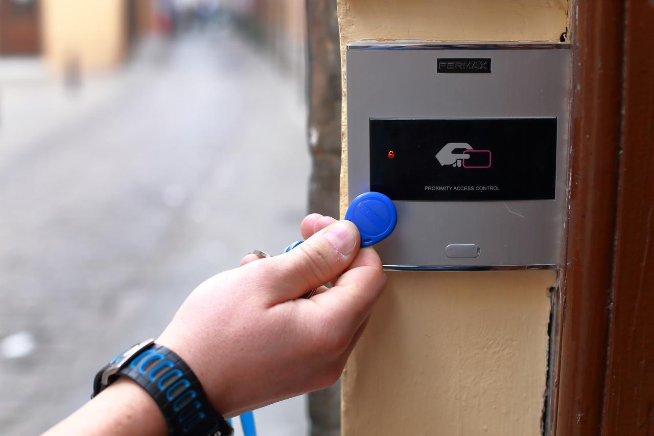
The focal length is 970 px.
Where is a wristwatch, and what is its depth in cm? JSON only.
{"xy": [167, 389], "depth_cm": 49.6}
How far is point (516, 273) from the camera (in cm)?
57.5
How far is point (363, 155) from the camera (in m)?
0.553
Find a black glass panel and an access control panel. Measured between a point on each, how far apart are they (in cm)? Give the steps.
Black glass panel: at (463, 158), depth: about 55.0 cm
Access control panel: at (462, 151), depth: about 55.0 cm
Difference in the image plane: about 0.4 cm
Depth difference = 55.0 - 55.0 = 0.0 cm
Straight-line distance = sqrt(difference in the image plane^2 + depth difference^2) = sqrt(0.4^2 + 0.0^2) = 0.4 cm
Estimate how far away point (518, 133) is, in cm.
54.8
